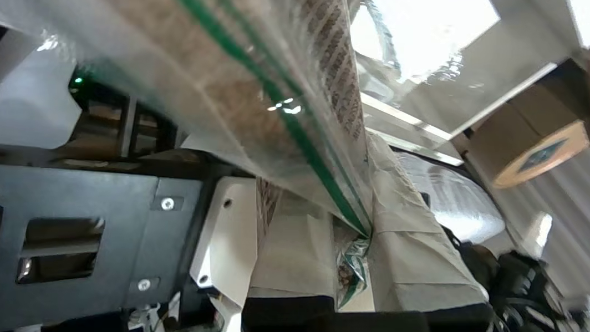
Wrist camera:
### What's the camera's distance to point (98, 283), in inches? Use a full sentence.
Seen from the camera, point (98, 283) lies at a depth of 12.9 inches.

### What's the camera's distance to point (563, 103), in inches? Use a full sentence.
Seen from the camera, point (563, 103) lies at a depth of 36.1 inches.

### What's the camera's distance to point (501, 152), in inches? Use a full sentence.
Seen from the camera, point (501, 152) lies at a depth of 40.4 inches.

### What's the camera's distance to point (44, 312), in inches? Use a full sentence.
Seen from the camera, point (44, 312) lies at a depth of 12.1 inches.

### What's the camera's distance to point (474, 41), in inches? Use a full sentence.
Seen from the camera, point (474, 41) lies at a depth of 29.6 inches.

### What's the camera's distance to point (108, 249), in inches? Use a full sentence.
Seen from the camera, point (108, 249) lies at a depth of 12.7 inches.

